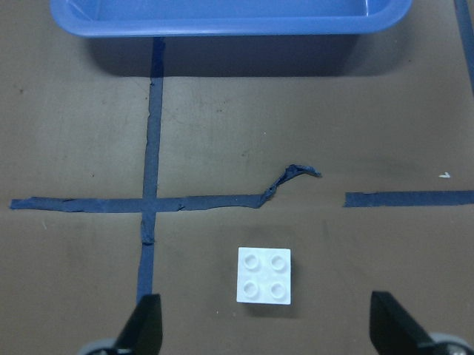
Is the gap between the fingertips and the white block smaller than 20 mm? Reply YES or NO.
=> NO
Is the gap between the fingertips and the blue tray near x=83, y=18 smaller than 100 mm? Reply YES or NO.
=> NO
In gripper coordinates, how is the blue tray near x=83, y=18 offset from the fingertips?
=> left 133 mm, up 172 mm and forward 121 mm
